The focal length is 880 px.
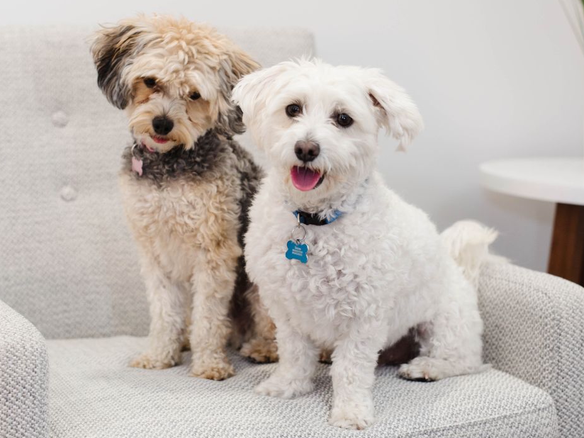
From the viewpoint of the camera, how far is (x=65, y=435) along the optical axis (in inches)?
50.6

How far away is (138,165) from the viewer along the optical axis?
5.06 ft

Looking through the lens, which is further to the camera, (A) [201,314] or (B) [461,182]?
(B) [461,182]

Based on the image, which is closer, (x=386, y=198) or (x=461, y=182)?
(x=386, y=198)

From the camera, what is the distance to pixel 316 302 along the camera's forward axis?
1410mm

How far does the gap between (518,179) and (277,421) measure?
36.2 inches

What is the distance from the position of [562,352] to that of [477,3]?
3.76 ft

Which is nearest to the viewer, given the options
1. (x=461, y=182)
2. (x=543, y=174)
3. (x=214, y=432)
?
(x=214, y=432)

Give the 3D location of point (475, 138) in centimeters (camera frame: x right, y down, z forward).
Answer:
(51, -22, 241)

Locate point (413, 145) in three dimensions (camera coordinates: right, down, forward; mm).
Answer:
(326, -198, 2345)

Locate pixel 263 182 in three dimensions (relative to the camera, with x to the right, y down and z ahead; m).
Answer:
(-0.05, -0.06, 1.53)

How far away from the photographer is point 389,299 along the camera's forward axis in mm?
1432

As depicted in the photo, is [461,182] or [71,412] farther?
[461,182]

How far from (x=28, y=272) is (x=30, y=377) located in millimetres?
603

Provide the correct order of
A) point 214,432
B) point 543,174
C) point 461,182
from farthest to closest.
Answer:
point 461,182 → point 543,174 → point 214,432

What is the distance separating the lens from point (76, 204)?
6.11ft

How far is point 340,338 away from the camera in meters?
1.44

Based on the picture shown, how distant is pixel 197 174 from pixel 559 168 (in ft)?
3.45

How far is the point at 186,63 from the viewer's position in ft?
4.71

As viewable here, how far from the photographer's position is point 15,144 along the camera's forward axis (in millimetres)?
1808

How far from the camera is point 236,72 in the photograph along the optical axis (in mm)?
1492

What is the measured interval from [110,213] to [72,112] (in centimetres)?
23

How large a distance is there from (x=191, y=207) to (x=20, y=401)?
44cm
